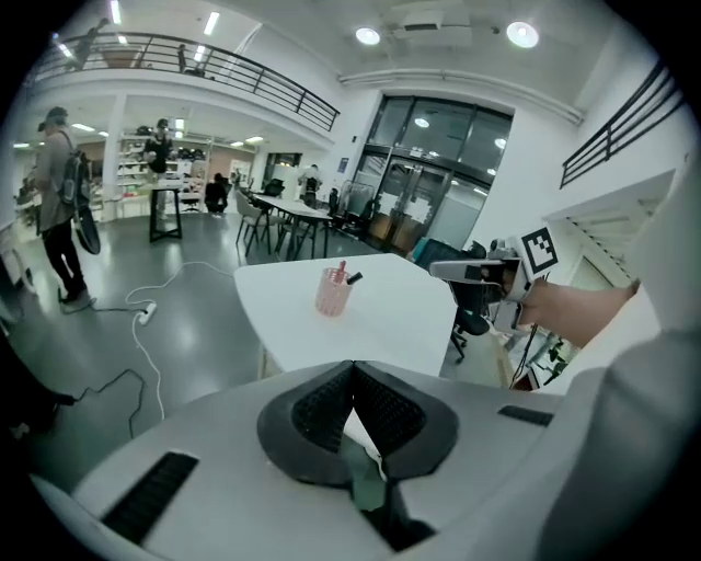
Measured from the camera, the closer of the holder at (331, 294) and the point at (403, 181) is the holder at (331, 294).
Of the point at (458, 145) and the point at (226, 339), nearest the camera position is the point at (226, 339).
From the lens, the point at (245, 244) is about 2.3 meters away.
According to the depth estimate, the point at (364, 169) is 4.2 meters from the camera.
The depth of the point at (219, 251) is 1.8 meters.
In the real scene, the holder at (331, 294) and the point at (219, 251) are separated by 2.3 meters, point to point.
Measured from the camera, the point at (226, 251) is 1.9 meters away.
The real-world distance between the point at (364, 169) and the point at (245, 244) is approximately 3.8 meters.
